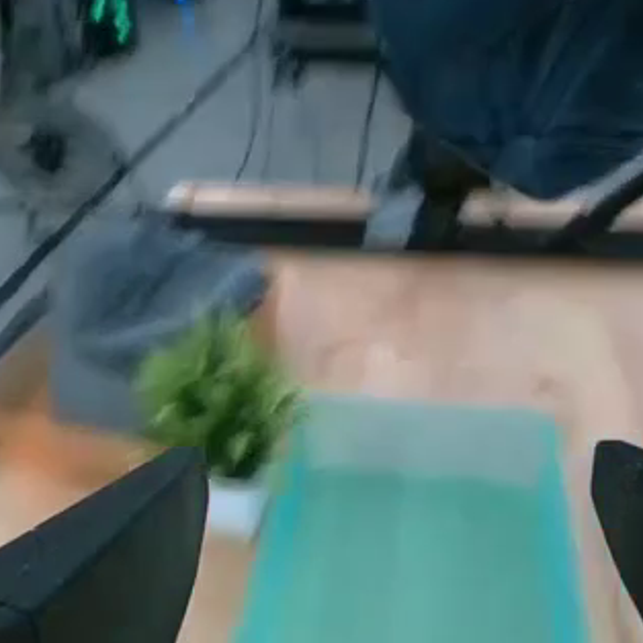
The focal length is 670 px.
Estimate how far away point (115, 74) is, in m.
4.50
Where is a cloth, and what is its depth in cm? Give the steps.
Location: (146, 279)
Edge pixels: (52, 397), (197, 238)
Span in the image = √((197 − 52)² + (397 − 238)²) = 215 px
True span ≈ 17.8 cm
Distance from the camera = focal length × true span / span in the image = 670 × 17.8 / 215 = 55.5 cm
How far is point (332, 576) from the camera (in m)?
0.45
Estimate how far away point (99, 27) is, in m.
4.72
